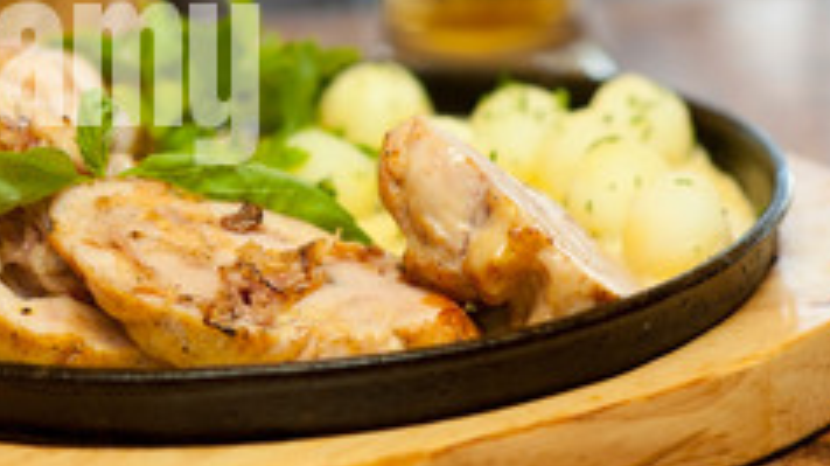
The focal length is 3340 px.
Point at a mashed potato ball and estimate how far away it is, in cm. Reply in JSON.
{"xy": [674, 225], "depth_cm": 83.2}
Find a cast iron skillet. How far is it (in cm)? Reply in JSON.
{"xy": [271, 383], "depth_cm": 77.2}
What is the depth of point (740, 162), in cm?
90.0
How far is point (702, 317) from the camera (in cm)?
81.7
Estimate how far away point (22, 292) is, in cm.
81.5
